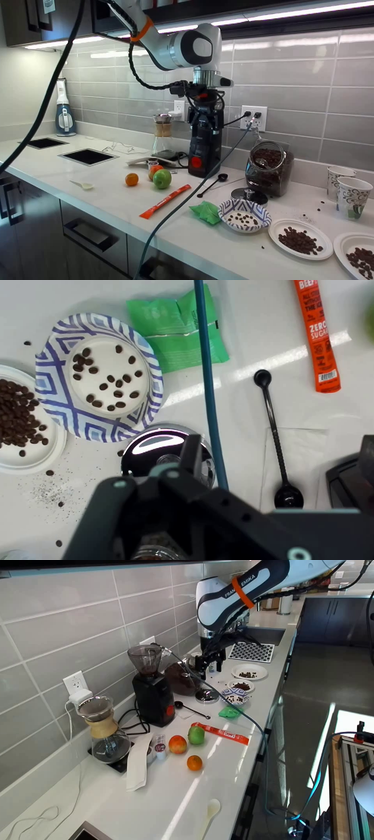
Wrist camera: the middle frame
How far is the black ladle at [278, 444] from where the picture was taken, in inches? 15.4
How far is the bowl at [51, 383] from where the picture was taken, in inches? 13.6
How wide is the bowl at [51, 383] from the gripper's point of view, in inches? 5.6
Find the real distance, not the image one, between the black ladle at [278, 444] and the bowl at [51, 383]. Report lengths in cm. 28.8
